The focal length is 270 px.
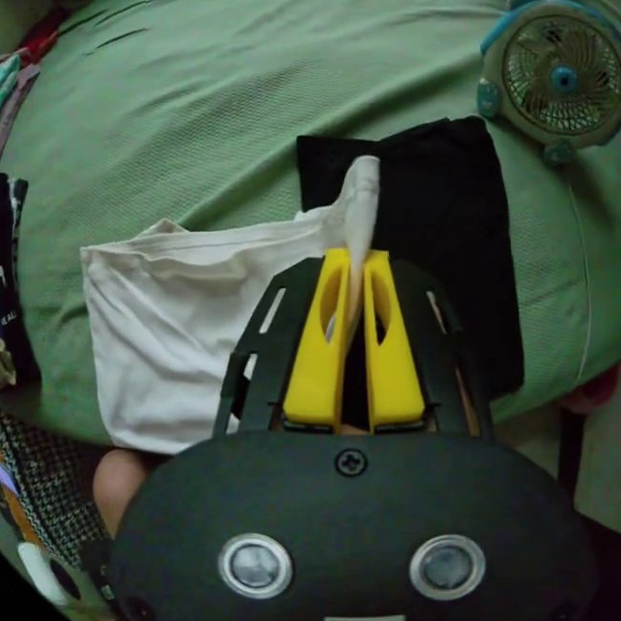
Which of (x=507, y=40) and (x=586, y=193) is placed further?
(x=586, y=193)

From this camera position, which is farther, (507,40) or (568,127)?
(568,127)

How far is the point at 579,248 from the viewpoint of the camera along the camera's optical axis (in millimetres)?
335

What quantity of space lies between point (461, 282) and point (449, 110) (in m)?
0.33

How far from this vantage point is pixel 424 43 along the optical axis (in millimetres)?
358

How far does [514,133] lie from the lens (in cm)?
34.6

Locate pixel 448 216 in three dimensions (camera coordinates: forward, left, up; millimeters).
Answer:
(335, -199, 134)

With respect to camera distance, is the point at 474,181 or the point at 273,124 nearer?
the point at 474,181

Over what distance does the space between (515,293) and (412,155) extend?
0.911ft

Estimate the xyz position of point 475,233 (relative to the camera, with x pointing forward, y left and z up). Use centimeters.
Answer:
(33.4, -24.4, 11.0)

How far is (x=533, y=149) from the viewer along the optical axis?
34.1cm

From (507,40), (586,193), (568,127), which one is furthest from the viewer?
(586,193)

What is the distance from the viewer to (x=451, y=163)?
0.33 meters

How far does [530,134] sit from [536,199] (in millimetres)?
148

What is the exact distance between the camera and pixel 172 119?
1.231ft

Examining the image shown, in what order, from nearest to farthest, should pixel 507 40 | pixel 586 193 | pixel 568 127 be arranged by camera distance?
pixel 507 40, pixel 568 127, pixel 586 193

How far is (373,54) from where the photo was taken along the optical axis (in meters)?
0.36

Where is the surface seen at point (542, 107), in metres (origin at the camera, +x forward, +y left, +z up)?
(0.269, -0.423, 0.367)

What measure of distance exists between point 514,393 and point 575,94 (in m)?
0.55

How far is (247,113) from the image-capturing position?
372 millimetres

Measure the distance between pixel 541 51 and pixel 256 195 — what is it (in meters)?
0.55

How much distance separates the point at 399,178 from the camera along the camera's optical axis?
1.110ft

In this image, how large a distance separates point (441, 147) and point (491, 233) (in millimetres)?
158
